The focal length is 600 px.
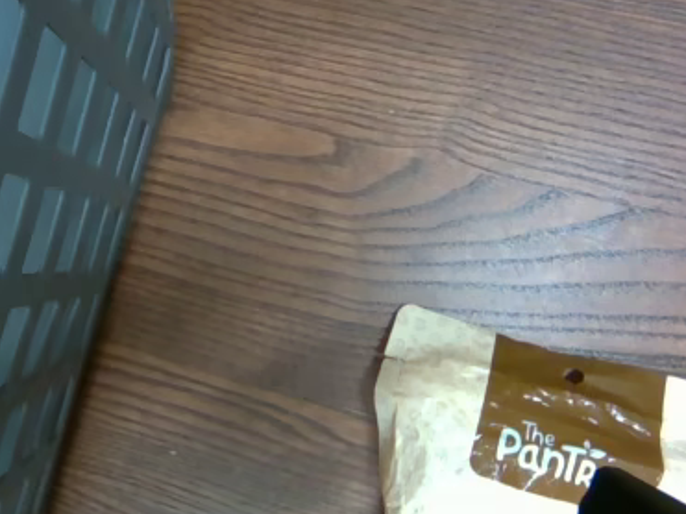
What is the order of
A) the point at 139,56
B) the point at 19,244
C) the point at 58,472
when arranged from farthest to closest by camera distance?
the point at 58,472 > the point at 139,56 > the point at 19,244

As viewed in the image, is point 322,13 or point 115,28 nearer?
point 115,28

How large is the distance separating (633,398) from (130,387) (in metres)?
0.221

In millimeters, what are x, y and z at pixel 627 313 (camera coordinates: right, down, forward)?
(122, 25, 278)

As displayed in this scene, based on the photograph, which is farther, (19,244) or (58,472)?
(58,472)

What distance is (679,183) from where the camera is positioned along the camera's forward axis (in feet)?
0.920

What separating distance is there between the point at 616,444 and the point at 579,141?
0.423 ft

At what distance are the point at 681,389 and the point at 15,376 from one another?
0.853 ft

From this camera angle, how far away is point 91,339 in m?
0.270

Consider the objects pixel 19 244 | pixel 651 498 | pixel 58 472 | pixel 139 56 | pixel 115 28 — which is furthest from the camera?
pixel 58 472

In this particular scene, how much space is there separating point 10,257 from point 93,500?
168 millimetres

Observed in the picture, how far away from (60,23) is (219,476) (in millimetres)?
208

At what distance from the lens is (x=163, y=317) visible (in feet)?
0.916

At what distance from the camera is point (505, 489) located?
240 mm

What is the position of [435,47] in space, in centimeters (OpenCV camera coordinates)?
(4.0, -9.5, 28.4)

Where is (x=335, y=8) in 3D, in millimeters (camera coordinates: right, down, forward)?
(-5, -115, 286)

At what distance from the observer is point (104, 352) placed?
27.9 cm

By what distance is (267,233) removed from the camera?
28.1cm

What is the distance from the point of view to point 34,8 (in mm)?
138

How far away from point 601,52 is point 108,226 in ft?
0.746

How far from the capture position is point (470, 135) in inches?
11.11

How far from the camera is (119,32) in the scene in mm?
195

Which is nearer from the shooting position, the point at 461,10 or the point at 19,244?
the point at 19,244
